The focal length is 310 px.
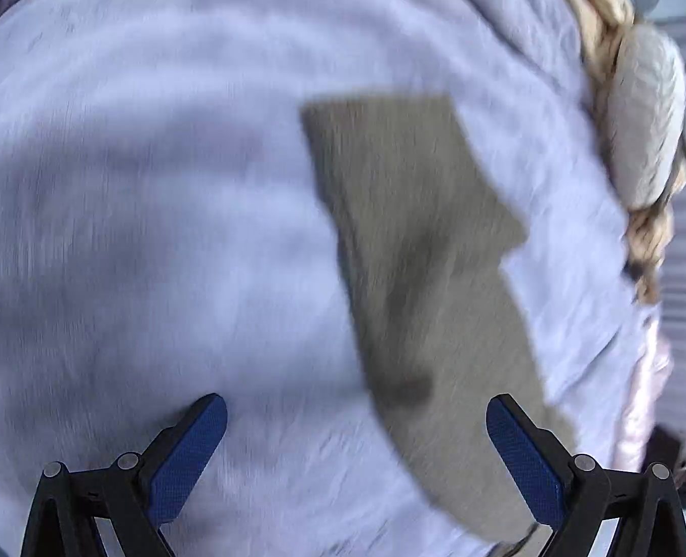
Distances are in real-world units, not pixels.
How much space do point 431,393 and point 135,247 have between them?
15.6 cm

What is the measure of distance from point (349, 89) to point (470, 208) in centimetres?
9.5

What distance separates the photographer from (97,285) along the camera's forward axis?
81mm

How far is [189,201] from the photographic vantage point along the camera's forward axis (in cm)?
9.6

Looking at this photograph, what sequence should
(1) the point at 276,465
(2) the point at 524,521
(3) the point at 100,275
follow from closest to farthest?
(3) the point at 100,275, (1) the point at 276,465, (2) the point at 524,521

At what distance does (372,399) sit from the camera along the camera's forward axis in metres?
0.14

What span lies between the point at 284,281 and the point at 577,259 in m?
0.34

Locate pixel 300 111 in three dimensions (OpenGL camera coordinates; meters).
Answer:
(-0.018, 0.070, -0.115)

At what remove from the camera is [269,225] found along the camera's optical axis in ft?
0.36

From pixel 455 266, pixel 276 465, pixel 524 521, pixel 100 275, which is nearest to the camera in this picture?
pixel 100 275

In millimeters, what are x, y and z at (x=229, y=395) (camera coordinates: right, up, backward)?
(-42, -42, -104)

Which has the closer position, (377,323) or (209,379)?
(209,379)

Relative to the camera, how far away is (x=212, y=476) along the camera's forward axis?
0.10 m

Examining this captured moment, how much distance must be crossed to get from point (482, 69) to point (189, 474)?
0.979 feet

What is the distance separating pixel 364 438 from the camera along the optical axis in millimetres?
135

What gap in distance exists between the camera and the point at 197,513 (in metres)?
0.09

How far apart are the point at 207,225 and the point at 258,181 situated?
0.02m

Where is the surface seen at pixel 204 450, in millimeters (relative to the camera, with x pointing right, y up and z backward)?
(-46, -54, -83)

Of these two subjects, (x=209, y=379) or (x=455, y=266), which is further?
(x=455, y=266)

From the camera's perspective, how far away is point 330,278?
0.416 feet

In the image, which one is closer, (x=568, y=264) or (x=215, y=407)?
(x=215, y=407)

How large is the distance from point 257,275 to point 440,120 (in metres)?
0.13

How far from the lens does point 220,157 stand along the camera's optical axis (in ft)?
0.33
